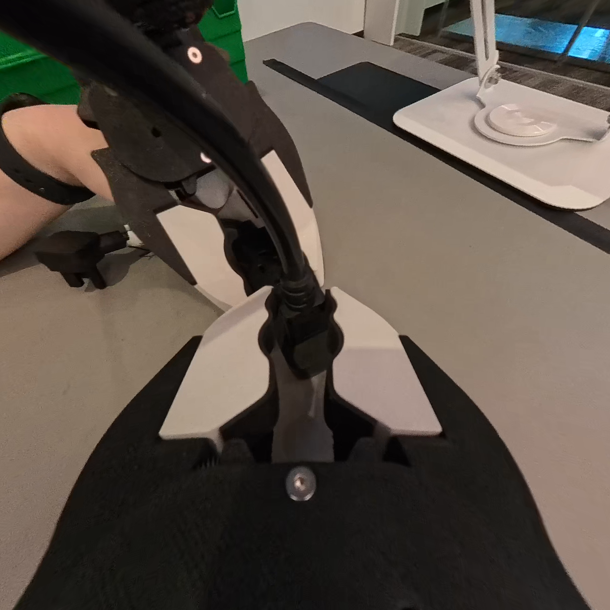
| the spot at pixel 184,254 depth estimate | 5.5 in. |
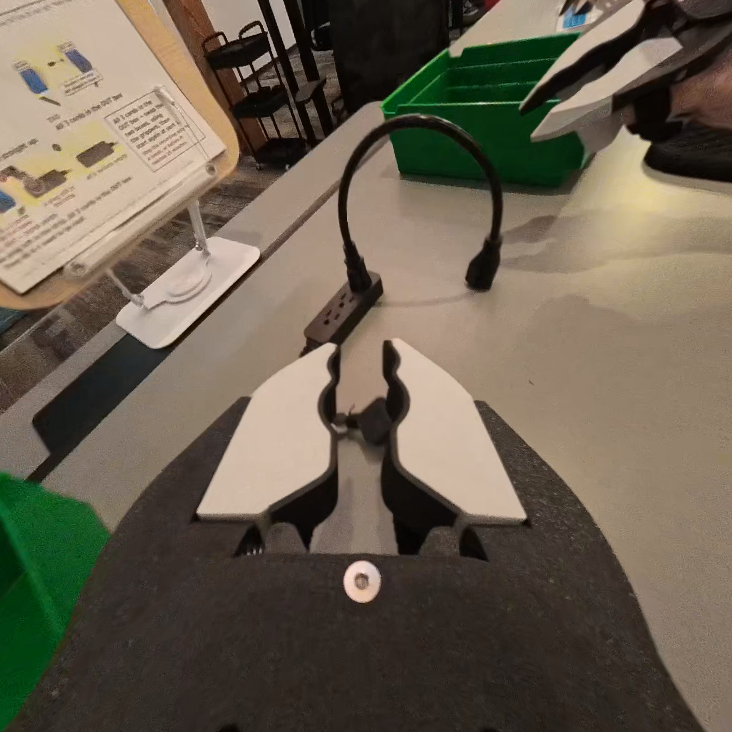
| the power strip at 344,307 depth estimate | 14.1 in. |
